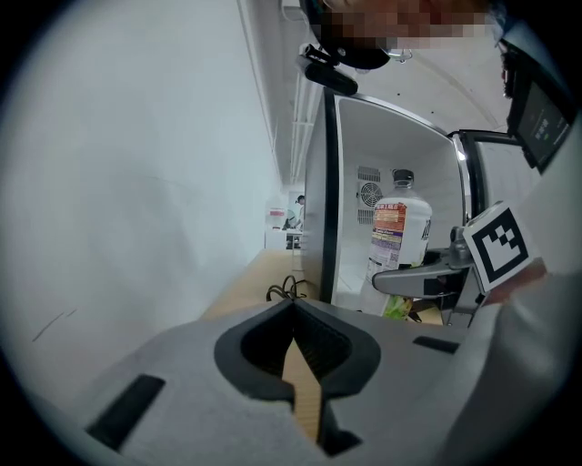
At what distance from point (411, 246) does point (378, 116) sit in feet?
0.962

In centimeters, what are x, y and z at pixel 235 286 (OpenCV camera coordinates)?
(-18.9, 18.2, 42.9)

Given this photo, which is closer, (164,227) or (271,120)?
(164,227)

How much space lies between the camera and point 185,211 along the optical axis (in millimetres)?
365

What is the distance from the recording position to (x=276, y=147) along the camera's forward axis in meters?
2.660

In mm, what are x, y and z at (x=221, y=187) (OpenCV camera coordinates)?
(-331, -216, 589)

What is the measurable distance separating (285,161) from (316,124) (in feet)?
13.674

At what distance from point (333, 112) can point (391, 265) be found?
0.892 feet

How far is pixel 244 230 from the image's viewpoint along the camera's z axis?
0.983 metres

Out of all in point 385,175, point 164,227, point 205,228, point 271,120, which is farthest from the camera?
point 271,120

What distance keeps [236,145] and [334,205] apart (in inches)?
31.68

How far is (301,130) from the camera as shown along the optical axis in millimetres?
2313

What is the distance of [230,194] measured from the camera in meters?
0.700

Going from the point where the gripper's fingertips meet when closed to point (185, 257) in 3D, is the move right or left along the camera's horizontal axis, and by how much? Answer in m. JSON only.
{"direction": "left", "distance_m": 0.341}

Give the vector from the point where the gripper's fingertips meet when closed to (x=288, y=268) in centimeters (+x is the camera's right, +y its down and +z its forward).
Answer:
(-2.1, 10.7, 49.9)

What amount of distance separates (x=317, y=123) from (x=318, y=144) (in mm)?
65

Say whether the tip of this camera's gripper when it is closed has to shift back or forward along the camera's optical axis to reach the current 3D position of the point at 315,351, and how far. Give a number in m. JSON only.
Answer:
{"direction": "back", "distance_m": 0.036}

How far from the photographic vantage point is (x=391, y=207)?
15.5cm

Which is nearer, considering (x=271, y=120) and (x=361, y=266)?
(x=361, y=266)

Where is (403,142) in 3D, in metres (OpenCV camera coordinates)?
(0.319, -0.259, 0.285)

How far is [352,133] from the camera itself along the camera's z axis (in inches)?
11.69

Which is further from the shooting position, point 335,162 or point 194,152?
point 194,152

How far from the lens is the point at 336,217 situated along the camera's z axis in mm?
209

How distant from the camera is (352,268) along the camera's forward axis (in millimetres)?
428

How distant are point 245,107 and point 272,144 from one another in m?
1.447

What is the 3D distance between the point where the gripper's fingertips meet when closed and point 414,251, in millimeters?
153

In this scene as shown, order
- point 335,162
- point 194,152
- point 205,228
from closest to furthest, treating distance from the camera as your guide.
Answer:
1. point 335,162
2. point 194,152
3. point 205,228
